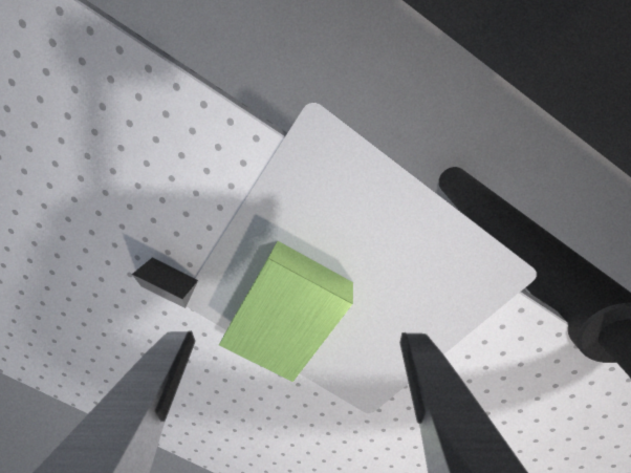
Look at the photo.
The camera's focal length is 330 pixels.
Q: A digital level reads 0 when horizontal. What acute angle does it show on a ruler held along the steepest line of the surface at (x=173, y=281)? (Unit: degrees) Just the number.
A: 90
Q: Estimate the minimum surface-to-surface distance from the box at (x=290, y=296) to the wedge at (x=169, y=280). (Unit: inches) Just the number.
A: 2.5
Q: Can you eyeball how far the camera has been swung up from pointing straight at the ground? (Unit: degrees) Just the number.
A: 25
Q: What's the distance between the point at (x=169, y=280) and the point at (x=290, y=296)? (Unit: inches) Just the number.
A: 6.3
